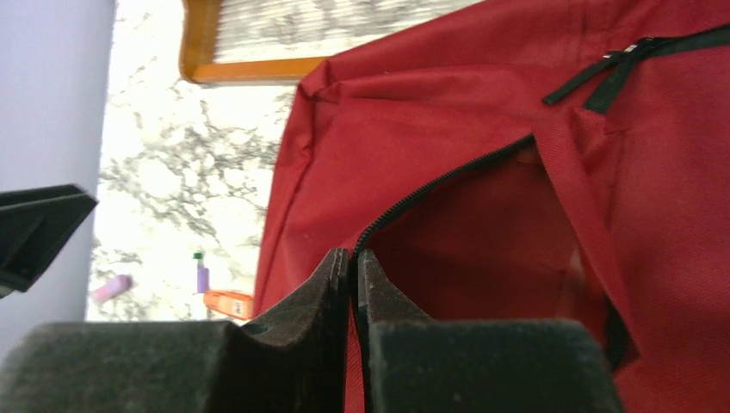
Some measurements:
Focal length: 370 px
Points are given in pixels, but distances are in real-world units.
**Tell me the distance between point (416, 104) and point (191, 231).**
The segment joining point (416, 104) and point (191, 231) has a length of 37.5 centimeters.

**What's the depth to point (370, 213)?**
Seen from the camera, point (370, 213) lies at a depth of 23.4 centimeters.

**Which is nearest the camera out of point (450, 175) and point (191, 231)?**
Of point (450, 175) and point (191, 231), nearest the camera position is point (450, 175).

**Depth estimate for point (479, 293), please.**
Point (479, 293) is at a depth of 20.7 centimeters.

